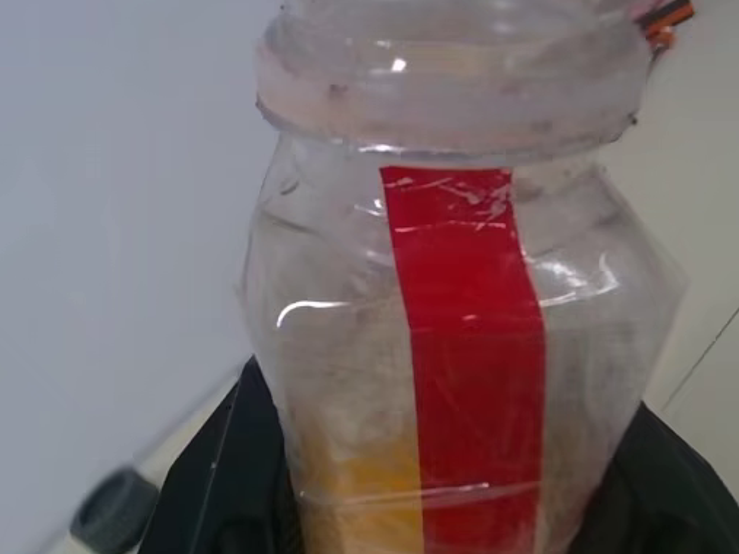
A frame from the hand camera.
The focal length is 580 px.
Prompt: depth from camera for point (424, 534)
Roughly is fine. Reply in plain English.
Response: Its depth is about 6 centimetres.

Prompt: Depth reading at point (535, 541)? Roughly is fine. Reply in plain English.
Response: Around 6 centimetres.

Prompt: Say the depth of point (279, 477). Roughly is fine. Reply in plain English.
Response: I'd estimate 6 centimetres.

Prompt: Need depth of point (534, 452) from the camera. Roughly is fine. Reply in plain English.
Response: About 6 centimetres from the camera.

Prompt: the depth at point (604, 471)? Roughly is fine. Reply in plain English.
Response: About 6 centimetres from the camera.

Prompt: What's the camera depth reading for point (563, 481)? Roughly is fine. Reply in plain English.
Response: Estimated at 6 centimetres.

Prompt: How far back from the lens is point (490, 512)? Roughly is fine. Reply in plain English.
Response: Roughly 6 centimetres from the viewpoint.

